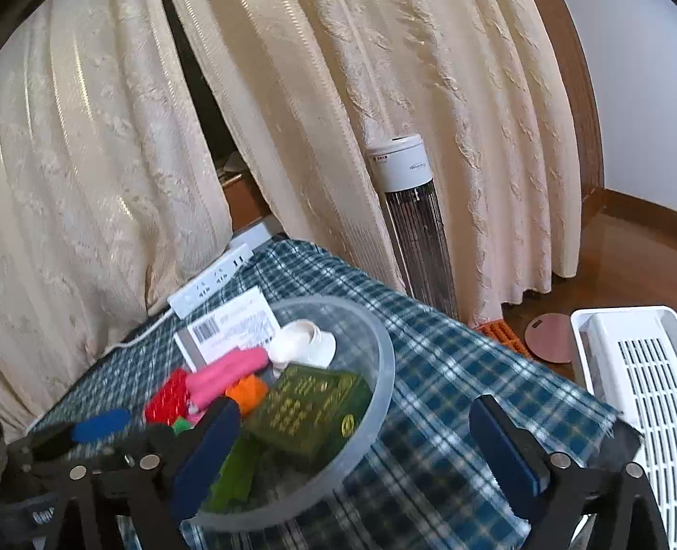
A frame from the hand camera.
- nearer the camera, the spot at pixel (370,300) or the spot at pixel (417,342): spot at pixel (417,342)
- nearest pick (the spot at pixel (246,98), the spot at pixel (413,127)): spot at pixel (246,98)
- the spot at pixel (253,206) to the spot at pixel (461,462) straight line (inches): 24.0
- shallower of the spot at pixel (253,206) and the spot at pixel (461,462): spot at pixel (461,462)
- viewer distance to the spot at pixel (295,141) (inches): 20.9
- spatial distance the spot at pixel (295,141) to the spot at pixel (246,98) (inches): 5.9
